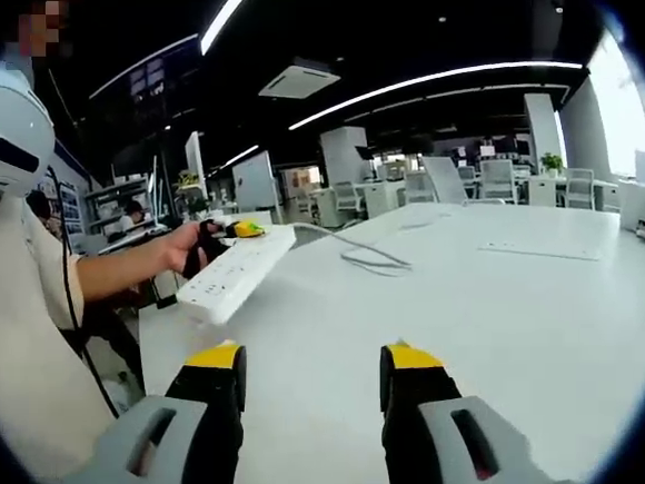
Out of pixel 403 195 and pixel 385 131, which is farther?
pixel 385 131

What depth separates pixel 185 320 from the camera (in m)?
0.317

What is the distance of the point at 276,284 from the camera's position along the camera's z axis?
42.8cm

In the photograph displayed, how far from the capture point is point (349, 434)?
0.411 feet

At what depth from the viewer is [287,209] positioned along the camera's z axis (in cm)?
577.6

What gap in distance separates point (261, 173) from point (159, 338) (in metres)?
2.351

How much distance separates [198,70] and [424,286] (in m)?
0.930

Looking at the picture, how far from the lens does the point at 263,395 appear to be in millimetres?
173

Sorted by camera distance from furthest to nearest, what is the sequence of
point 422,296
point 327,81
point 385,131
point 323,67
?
point 385,131, point 327,81, point 323,67, point 422,296

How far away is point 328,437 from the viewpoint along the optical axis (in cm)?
12.5

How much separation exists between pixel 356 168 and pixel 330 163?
2.283 ft

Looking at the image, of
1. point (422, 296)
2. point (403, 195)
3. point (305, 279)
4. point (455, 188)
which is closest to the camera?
point (422, 296)

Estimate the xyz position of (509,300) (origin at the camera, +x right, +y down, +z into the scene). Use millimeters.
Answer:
(247, 77, 227)

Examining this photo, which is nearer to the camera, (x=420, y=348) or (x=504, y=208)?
(x=420, y=348)

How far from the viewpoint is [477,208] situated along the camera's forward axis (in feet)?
2.632

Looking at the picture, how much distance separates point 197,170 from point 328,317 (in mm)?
3398

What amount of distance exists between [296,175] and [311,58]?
10.846 feet

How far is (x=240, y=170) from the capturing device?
2.753m

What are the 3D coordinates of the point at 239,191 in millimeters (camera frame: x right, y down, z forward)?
(-1091, -664, 2918)

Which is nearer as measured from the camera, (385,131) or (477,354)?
(477,354)

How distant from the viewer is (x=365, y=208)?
394.4cm

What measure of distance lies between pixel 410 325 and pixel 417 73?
4.328 m

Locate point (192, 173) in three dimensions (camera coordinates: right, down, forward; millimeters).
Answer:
(-1943, -1044, 3041)
